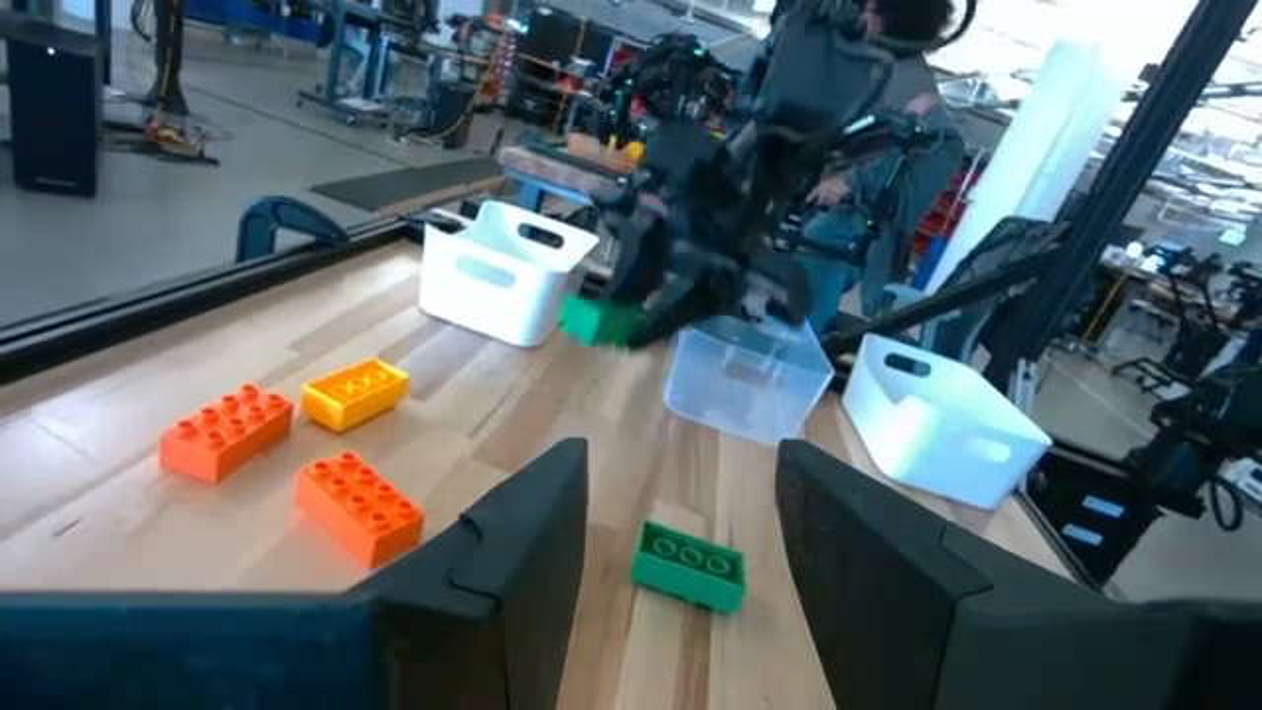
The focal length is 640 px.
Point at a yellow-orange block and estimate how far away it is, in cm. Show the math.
Pixel: (361, 391)
Edges: (305, 414), (407, 376)
Span in the image = √((407 - 305)² + (414 - 376)²) = 109 px
Physical span ≈ 6.8 cm
Depth = focal length · physical span / span in the image = 640 · 6.8 / 109 = 39.9 cm
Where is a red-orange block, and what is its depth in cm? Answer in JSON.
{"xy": [351, 501], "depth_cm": 31.6}
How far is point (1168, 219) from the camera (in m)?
3.920
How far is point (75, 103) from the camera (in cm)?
254.2
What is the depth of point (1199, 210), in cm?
382.5
